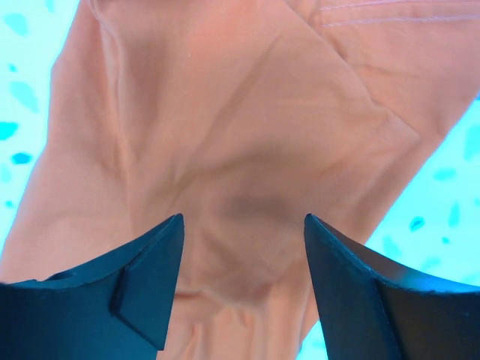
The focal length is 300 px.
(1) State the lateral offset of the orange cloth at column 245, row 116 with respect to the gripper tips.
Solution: Right 0.1 cm.
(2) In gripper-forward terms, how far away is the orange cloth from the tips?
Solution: 6.4 cm.
